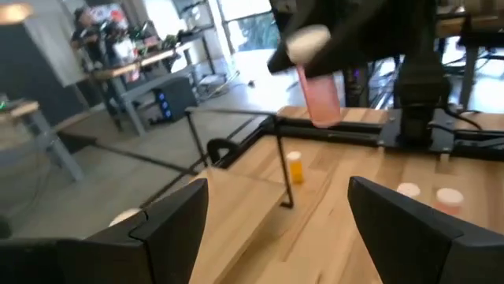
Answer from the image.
What's the left-right, up-down, front-back correction to get the jaws on the white cap seen at (x=450, y=197) in mm? Roughly is fine. Answer in a sentence.
=> The arm brings its fingertips to the white cap seen at (x=450, y=197) by translating the gripper 235 mm to the right, 115 mm down and 179 mm forward.
Sideways move to line up with the yellow bottle seen at (x=294, y=155), please. (Unit: mm) Roughly is fine. Answer in a sentence.
=> The side-to-side move that centers the gripper on the yellow bottle seen at (x=294, y=155) is 65 mm to the right.
lateral delta fingertips to the pink bottle seen at (x=309, y=39)
(Unit: mm) Roughly is fine. Answer in a sentence.
=> With respect to the gripper tips, the lateral displacement of the pink bottle seen at (x=309, y=39) is 23 mm to the right.
